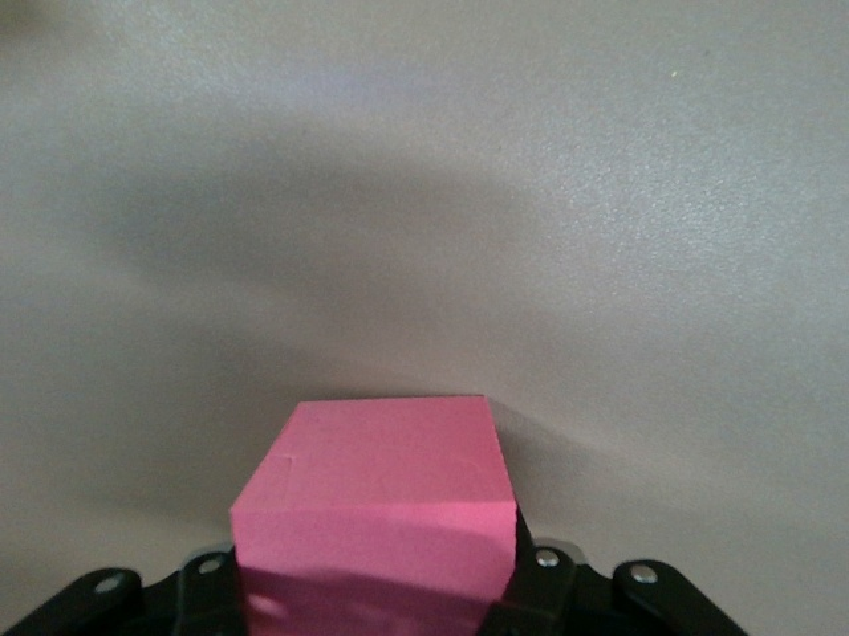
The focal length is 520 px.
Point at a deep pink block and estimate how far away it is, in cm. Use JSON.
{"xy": [373, 517], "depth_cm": 10.8}
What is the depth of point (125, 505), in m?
0.181
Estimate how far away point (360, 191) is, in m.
0.149
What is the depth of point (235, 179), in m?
0.151
